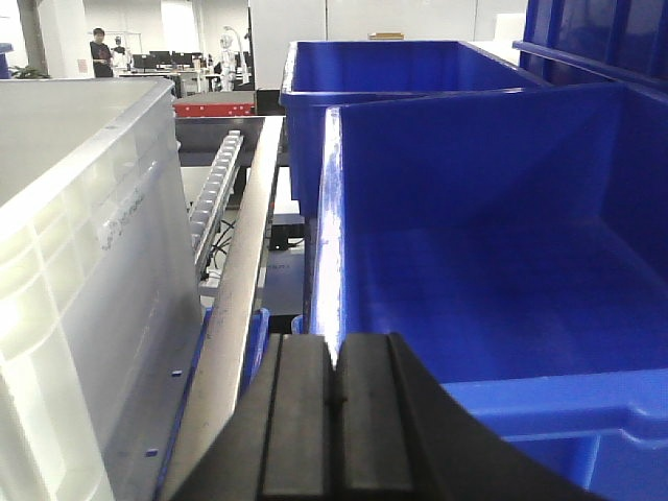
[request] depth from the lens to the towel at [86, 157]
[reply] I'd need a view that shows the towel, and this one doesn't.
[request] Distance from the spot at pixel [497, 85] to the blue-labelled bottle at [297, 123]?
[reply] This photo doesn't show any blue-labelled bottle.
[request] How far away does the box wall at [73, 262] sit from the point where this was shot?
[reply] It's roughly 24.1 cm from the lens.
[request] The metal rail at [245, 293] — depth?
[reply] 49.4 cm.
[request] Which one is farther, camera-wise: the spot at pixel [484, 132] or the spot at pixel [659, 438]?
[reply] The spot at pixel [484, 132] is the farther one.
